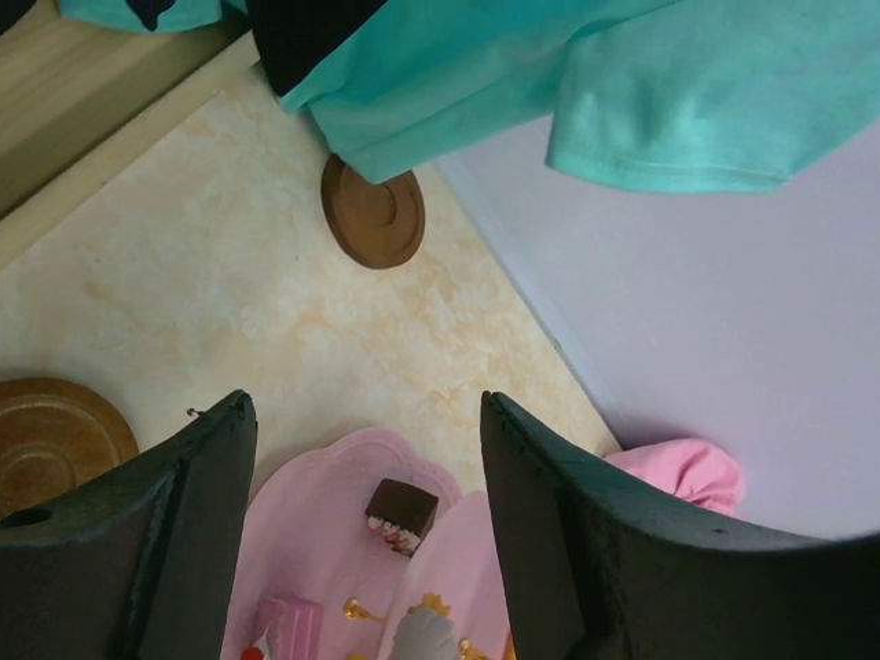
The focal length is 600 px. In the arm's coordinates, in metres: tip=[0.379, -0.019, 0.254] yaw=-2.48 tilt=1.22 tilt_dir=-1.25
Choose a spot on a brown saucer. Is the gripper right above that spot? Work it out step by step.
Brown saucer: at (30, 436)
Going straight down, the gripper lands at: (72, 435)
Error right in the image ≈ -0.020 m
Error up in the image ≈ -0.001 m
Image right, in the arm's axes = (cos(yaw), sin(yaw)) = (cos(-2.48), sin(-2.48)) = (-0.789, -0.614)
Image up, in the arm's axes = (-sin(yaw), cos(yaw)) = (0.614, -0.789)
Move = error right * image right + error up * image up = -0.020 * (-0.789, -0.614) + (-0.001) * (0.614, -0.789) = (0.015, 0.013) m
New position = tip + move = (0.379, -0.019) + (0.015, 0.013) = (0.394, -0.006) m
Length of the move = sqrt(0.015^2 + 0.013^2) = 0.01985 m
Lined up (within 0.02 m)? 0.01985 < 0.02, so yes
